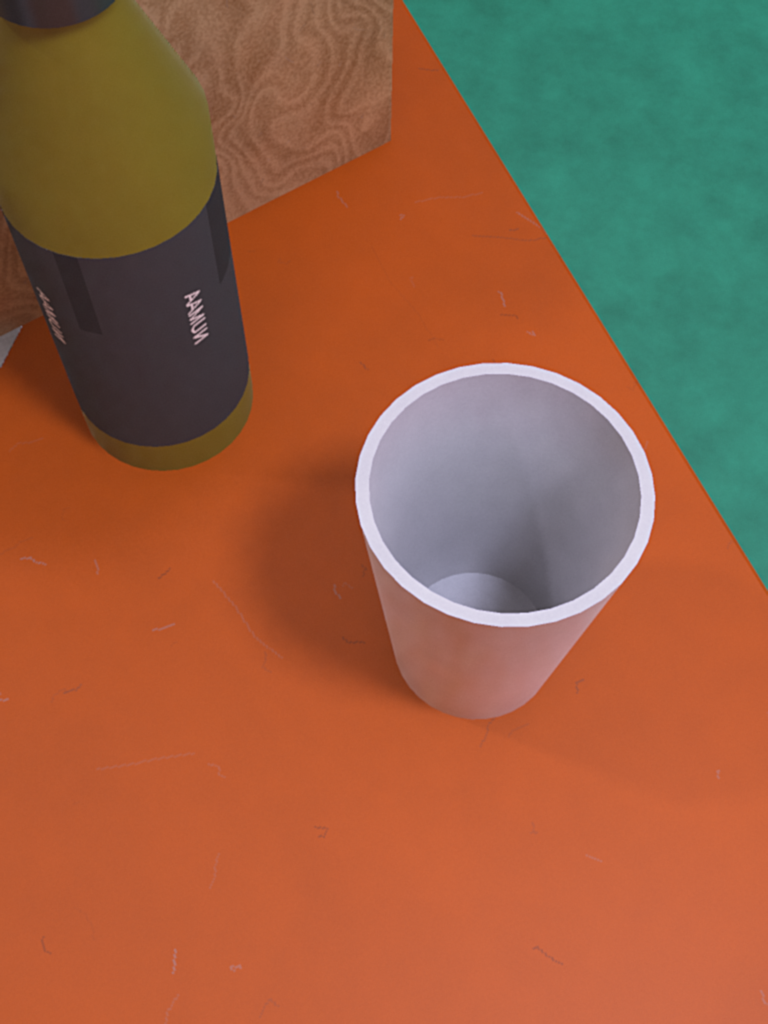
(1) depth of the spot at pixel (529, 38) relative to the cup at (498, 528), how much more
Solution: The spot at pixel (529, 38) is 132.5 cm farther back.
(2) What distance is the spot at pixel (444, 715) from the camera at?
Solution: Roughly 34.6 cm from the viewpoint.
(3) Please give distance of the spot at pixel (7, 242) from the cup at (498, 528).
Solution: ~17.3 cm
